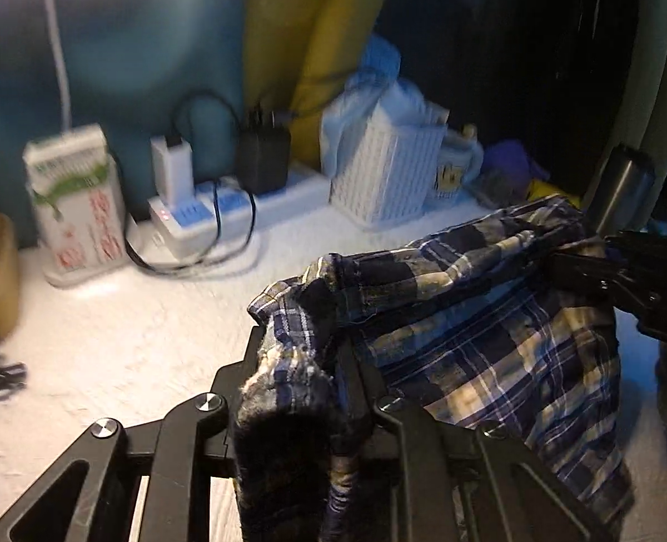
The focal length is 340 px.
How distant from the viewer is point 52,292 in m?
0.21

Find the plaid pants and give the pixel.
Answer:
[486,329]

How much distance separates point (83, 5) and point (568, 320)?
369mm

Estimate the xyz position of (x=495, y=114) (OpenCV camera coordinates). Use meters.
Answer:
(0.346, -0.316, 0.602)

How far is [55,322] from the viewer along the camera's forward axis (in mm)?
196

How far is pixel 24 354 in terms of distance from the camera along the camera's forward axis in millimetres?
167

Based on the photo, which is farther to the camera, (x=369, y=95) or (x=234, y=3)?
(x=369, y=95)

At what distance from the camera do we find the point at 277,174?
323 mm

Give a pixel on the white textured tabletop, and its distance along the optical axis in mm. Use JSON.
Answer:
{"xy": [125, 357], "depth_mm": 197}

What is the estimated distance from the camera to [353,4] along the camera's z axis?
0.808ft

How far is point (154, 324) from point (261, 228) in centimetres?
14.7

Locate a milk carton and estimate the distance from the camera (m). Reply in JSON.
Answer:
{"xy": [78, 204], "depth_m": 0.198}

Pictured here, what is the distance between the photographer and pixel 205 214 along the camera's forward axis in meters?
0.29

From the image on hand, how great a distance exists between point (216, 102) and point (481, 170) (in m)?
0.39

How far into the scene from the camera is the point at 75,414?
0.507 ft

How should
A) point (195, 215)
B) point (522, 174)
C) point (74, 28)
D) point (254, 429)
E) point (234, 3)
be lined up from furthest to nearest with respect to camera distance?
point (522, 174) → point (195, 215) → point (234, 3) → point (74, 28) → point (254, 429)

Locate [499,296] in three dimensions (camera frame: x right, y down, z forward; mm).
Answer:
(82, 13, 154)

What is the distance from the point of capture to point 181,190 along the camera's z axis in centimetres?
28.6

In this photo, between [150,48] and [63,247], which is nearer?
[150,48]

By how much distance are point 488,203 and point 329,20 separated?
318 millimetres

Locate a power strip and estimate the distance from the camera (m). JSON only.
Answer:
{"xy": [208, 220], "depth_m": 0.286}

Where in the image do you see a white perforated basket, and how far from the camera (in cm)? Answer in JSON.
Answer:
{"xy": [386, 179], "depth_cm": 32.4}
